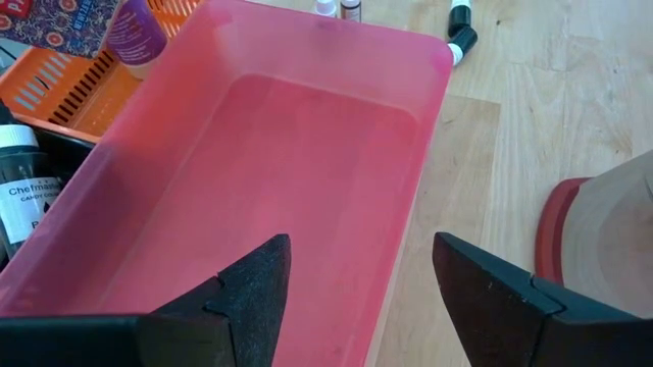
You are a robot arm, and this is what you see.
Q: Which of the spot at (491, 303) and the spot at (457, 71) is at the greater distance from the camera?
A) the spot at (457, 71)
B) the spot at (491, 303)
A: A)
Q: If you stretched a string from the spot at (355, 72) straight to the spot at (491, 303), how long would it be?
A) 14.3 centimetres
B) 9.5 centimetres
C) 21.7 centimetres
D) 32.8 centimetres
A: C)
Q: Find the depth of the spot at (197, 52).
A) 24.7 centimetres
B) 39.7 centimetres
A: A)
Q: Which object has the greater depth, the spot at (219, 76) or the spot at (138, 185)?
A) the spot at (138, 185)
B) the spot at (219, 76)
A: B)
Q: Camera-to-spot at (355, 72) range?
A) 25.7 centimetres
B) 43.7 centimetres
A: A)
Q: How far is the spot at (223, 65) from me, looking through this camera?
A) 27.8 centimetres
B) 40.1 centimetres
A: A)
